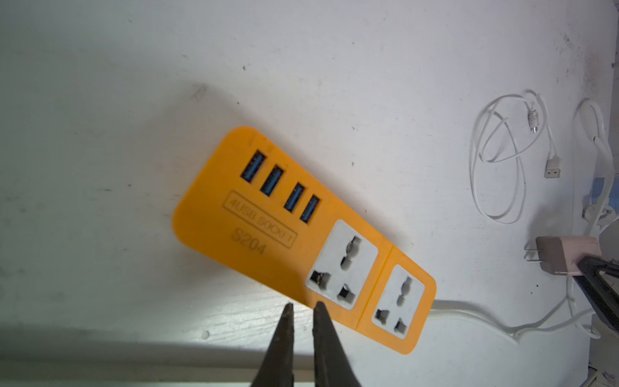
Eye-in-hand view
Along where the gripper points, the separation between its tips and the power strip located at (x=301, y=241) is 1.8 cm.
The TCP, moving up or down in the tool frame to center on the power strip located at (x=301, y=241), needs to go 2.3 cm up.
